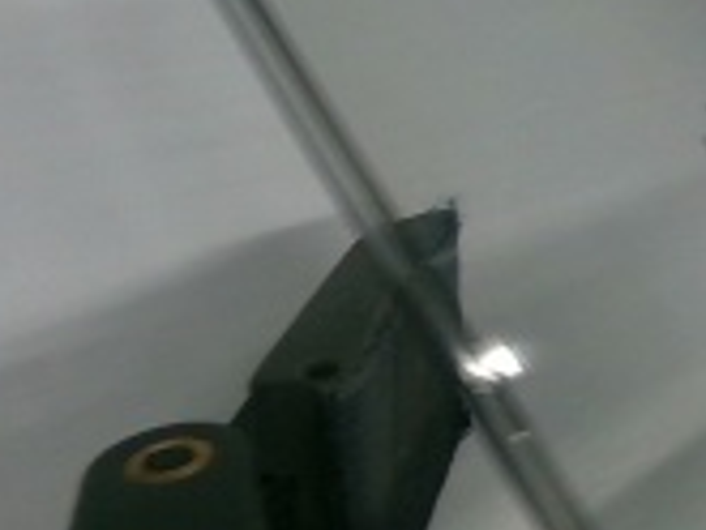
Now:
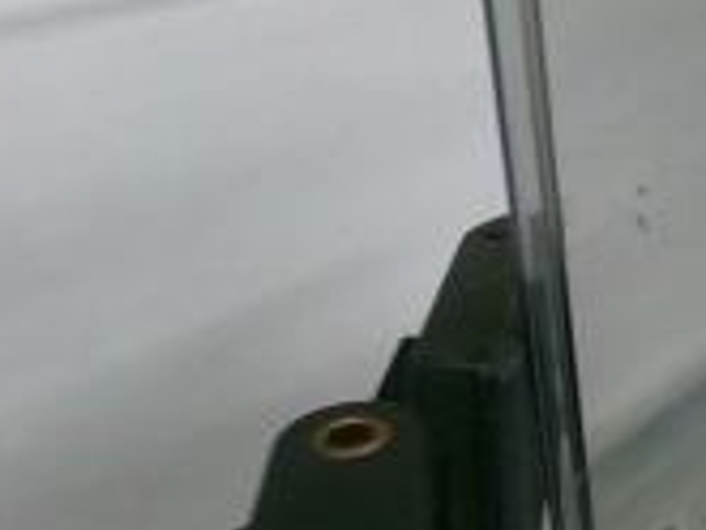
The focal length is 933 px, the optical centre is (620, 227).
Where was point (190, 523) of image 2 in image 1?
[137, 403]
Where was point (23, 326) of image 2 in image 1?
out of view
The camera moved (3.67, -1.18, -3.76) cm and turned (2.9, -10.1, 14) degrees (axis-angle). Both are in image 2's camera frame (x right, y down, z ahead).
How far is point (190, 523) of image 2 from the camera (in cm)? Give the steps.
In image 1: (137, 403)
Lens distortion: small
With the camera's turn undone = (137, 403) rotated by (-2.9, 10.1, -14) degrees = (381, 526)
Parallax in x = 381 - 190 = 191 px
Pixels from centre = 381 - 620 = -239 px
Depth = (focal length · move right - pixels from centre · move ahead) / parallax = (933 · 3.67 - (-239) · (-3.76)) / 191 = (3424.11 - 898.64) / 191 = 2525.47 / 191 = 13.2 cm
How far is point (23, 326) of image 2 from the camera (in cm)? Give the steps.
In image 1: out of view, so can't triangulate
Depth by eye ≈ 13.6 cm
